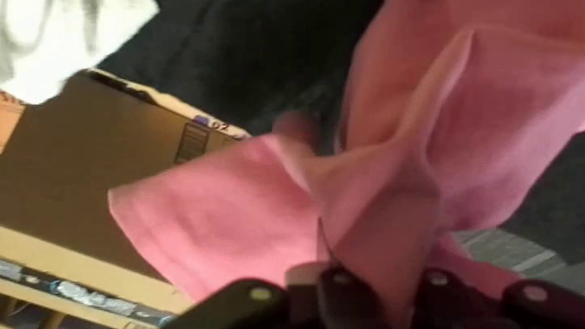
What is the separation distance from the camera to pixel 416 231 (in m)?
0.139

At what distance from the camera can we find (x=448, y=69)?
0.150 m

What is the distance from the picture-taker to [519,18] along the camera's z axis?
175 millimetres

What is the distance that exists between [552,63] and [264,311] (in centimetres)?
10.0

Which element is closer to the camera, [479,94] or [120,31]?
[479,94]

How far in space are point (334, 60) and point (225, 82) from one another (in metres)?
0.064

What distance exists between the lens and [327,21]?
0.297 meters

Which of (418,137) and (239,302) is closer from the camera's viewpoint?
(239,302)

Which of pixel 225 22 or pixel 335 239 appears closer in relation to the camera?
pixel 335 239

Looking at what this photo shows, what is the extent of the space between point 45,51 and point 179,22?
6.9 centimetres

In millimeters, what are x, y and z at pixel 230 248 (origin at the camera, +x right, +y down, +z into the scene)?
(-19, 25, 174)

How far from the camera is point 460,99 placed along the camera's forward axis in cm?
15.8

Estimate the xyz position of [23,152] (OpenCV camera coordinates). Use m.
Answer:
(-0.337, -0.015, 0.722)

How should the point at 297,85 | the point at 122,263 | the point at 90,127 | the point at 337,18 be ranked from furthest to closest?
1. the point at 90,127
2. the point at 122,263
3. the point at 297,85
4. the point at 337,18

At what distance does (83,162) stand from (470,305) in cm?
70.8

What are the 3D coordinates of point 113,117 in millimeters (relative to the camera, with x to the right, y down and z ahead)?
(-255, -67, 829)

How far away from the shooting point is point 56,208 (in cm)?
69.9

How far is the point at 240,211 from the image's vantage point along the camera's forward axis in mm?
173

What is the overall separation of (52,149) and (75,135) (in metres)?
0.040

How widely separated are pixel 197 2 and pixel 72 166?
514 millimetres

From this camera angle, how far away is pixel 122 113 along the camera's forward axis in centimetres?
84.2

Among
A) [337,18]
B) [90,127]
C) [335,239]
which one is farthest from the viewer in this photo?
[90,127]

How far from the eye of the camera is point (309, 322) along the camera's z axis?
0.121 m
